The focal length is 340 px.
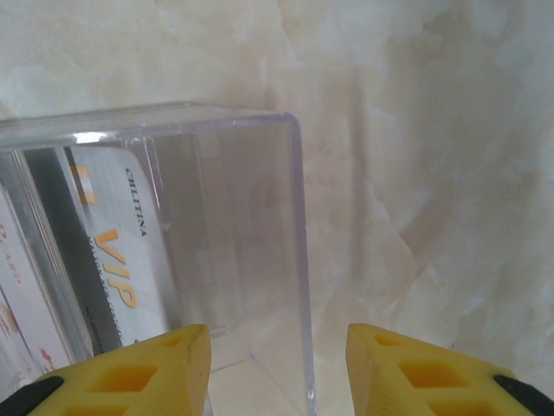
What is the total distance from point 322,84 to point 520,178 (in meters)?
0.126

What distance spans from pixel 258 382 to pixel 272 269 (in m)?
0.070

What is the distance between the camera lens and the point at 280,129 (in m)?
0.140

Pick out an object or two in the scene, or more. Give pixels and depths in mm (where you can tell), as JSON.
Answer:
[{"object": "pale credit card", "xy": [112, 260], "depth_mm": 98}, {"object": "clear plastic tray", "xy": [293, 216]}]

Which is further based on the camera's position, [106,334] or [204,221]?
[204,221]

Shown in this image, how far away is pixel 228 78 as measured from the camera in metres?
0.129

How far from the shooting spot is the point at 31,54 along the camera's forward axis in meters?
0.111

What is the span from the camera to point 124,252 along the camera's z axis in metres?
0.094

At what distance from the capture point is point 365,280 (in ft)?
0.585

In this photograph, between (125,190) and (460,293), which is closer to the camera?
(125,190)

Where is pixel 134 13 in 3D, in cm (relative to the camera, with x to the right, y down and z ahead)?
(-4.8, -6.7, 11.4)

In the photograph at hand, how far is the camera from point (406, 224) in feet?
0.567

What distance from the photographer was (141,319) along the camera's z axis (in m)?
0.103

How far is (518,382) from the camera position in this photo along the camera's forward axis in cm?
6.2

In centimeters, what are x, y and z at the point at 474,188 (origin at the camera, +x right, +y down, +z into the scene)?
(10.3, -1.2, 17.6)

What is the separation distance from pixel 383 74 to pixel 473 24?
47 mm

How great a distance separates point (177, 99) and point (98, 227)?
0.188ft

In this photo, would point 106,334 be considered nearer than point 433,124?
Yes
